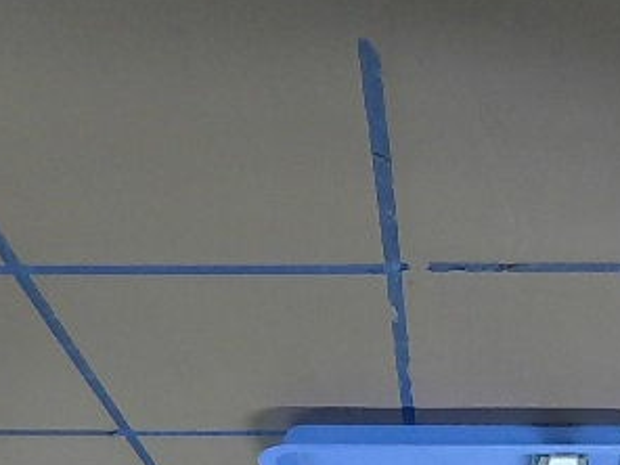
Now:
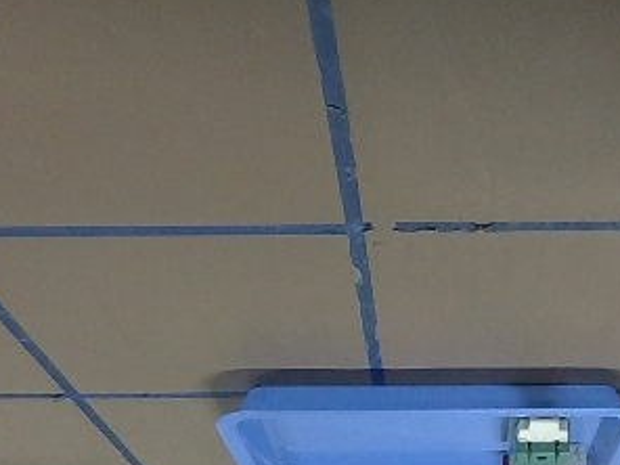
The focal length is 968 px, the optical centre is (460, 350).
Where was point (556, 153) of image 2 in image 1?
[572, 199]
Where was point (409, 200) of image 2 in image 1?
[442, 242]
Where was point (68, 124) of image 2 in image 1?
[149, 171]
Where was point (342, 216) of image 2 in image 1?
[382, 256]
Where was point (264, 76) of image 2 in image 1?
[321, 129]
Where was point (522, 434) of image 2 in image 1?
out of view
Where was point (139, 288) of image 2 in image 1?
[197, 324]
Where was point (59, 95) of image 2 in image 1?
[144, 145]
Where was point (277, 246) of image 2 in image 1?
[323, 285]
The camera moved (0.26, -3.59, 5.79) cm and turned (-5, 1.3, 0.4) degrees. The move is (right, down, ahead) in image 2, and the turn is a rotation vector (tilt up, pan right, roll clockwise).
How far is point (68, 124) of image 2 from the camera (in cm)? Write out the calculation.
Same point in image 1: (149, 171)
Lens distortion: small
Corrected for the turn = (149, 171) rotated by (5, -1.3, -0.4) degrees = (116, 83)
Disparity in x = 116 - 68 = 48 px
Pixels from centre = 116 - 460 = -344 px
Depth = (focal length * move right - pixels from centre * move ahead) / disparity = (968 * 0.26 - (-344) * 5.79) / 48 = (251.68 - (-1991.76)) / 48 = 2243.44 / 48 = 46.7 cm
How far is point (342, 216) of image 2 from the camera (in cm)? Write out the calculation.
Same point in image 1: (382, 256)
Lens distortion: small
Corrected for the turn = (382, 256) rotated by (5, -1.3, -0.4) degrees = (358, 170)
Disparity in y = 170 - 216 = -46 px
Pixels from centre = 170 - 350 = -180 px
Depth = (focal length * move down - pixels from centre * move ahead) / disparity = (968 * (-3.59) - (-180) * 5.79) / (-46) = (-3475.12 - (-1042.2)) / (-46) = -2432.92 / (-46) = 52.9 cm
